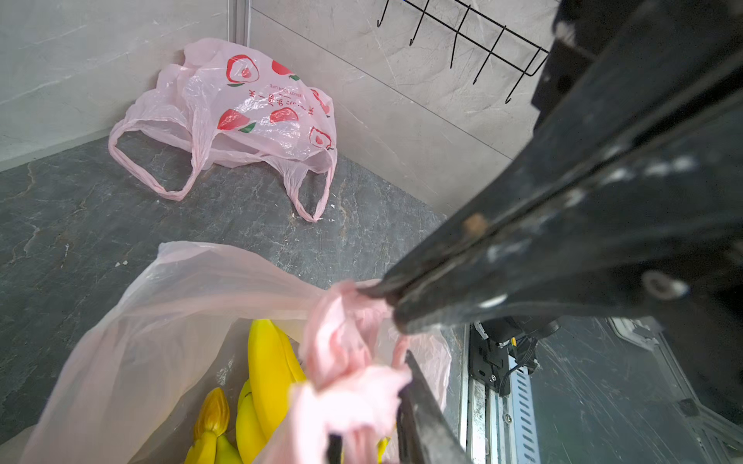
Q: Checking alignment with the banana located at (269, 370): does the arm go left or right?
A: left
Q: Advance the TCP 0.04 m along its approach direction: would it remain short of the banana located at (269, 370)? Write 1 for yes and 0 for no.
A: 1
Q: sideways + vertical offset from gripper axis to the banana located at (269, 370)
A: 0.093 m left and 0.133 m down
